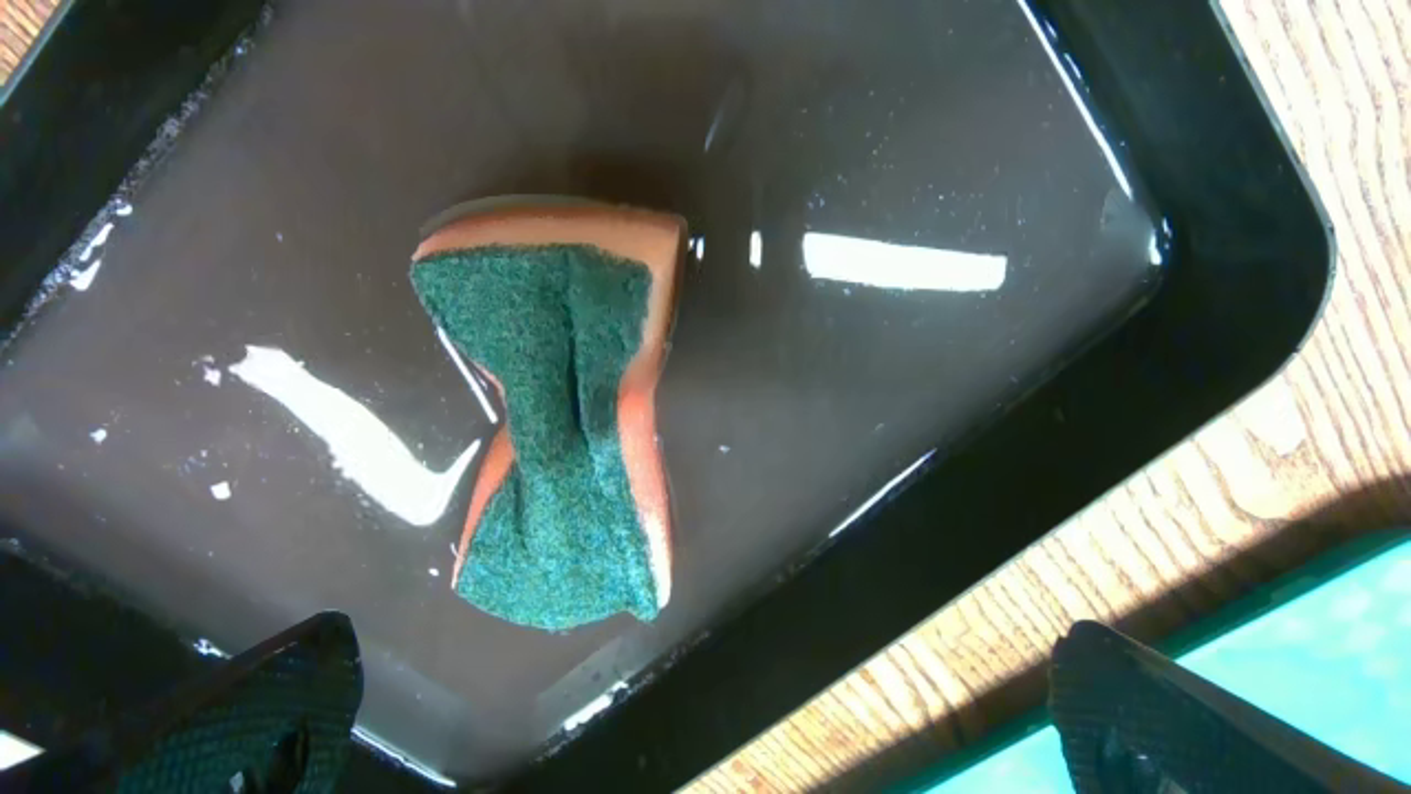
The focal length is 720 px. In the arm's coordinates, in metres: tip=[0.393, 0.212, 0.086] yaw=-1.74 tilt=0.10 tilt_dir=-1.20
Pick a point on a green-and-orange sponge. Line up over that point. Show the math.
Green-and-orange sponge: at (552, 431)
Where the gripper would land: (675, 396)
Offset right in the picture ~ -0.026 m
Offset up in the picture ~ 0.006 m (measured parallel to the ground, though from here the point appears below the landing spot)
Picture right, in the arm's axes = (cos(yaw), sin(yaw)) = (cos(-1.74), sin(-1.74)) = (-0.168, -0.986)
Picture up, in the arm's axes = (-sin(yaw), cos(yaw)) = (0.986, -0.168)
Move = offset right * picture right + offset up * picture up = -0.026 * (-0.168, -0.986) + 0.006 * (0.986, -0.168) = (0.010, 0.025) m
Goal = tip + move = (0.393, 0.212) + (0.010, 0.025) = (0.403, 0.237) m
Distance to move = sqrt(0.010**2 + 0.025**2) = 0.027 m
Already lined up (within 0.02 m)? 0.027 >= 0.02, so no
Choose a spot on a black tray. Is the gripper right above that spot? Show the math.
Black tray: at (1202, 243)
Where the gripper would land: (675, 396)
Offset right in the picture ~ 0.114 m
Offset up in the picture ~ 0.040 m
Picture right, in the arm's axes = (cos(yaw), sin(yaw)) = (cos(-1.74), sin(-1.74)) = (-0.168, -0.986)
Picture up, in the arm's axes = (-sin(yaw), cos(yaw)) = (0.986, -0.168)
Move = offset right * picture right + offset up * picture up = 0.114 * (-0.168, -0.986) + 0.040 * (0.986, -0.168) = (0.020, -0.119) m
Goal = tip + move = (0.393, 0.212) + (0.020, -0.119) = (0.413, 0.093) m
Distance to move = sqrt(0.020**2 + (-0.119)**2) = 0.121 m
Lined up (within 0.02 m)? 0.121 >= 0.02, so no
